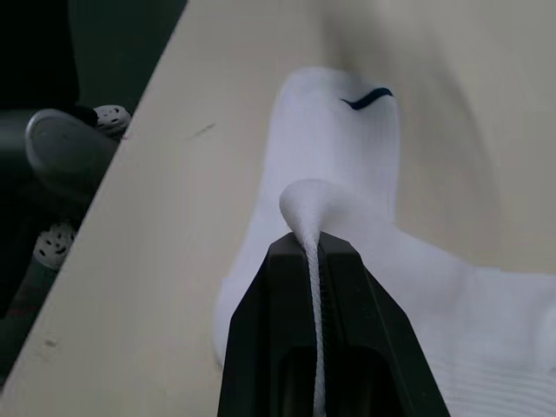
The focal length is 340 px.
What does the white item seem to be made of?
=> soft knitted fabric
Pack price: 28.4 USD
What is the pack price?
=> The pack price is 28.4 USD.
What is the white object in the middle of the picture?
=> It is a white sock.
Can you tell if the white sock located at [311, 208] is closer to the camera than point [50, 326]?
=> yes
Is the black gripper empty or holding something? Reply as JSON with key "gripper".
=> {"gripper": "holding something"}
